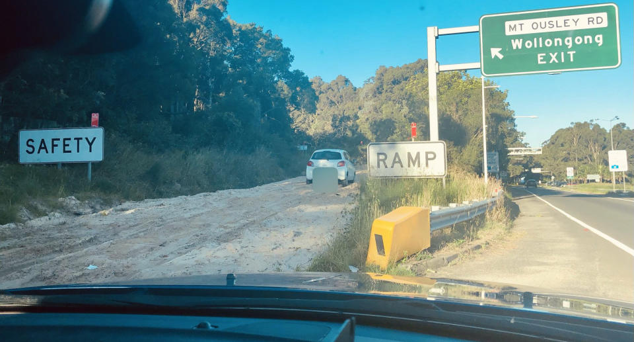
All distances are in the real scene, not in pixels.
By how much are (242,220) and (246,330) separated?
9.50 meters

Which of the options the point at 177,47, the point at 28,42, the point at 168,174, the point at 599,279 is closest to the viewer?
the point at 599,279

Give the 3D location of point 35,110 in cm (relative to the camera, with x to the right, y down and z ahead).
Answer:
(-979, -212, 1582)

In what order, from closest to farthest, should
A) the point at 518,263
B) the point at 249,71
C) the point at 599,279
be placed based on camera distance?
1. the point at 599,279
2. the point at 518,263
3. the point at 249,71

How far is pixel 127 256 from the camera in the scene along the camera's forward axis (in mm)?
7492

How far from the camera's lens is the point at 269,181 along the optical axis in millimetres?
30516

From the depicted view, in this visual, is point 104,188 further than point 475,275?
Yes

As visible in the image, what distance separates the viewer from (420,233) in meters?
7.52

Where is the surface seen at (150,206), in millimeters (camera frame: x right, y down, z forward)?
(-4858, 1043, 13281)

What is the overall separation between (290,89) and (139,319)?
5636 centimetres

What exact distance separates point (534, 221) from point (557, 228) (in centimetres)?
230

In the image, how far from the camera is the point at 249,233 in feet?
31.8

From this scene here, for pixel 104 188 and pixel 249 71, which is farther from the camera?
pixel 249 71

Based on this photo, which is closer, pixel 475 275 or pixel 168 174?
pixel 475 275

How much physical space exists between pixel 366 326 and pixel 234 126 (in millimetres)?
30594

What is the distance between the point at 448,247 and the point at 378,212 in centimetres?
152

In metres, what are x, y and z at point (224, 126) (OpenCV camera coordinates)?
(-6.42, -3.06, 31.41)

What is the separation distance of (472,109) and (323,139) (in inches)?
781

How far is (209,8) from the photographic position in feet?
127

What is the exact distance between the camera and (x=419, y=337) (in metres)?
2.07

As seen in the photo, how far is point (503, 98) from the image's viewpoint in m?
51.5

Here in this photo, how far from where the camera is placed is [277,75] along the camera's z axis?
57500mm

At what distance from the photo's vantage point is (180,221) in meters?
11.0
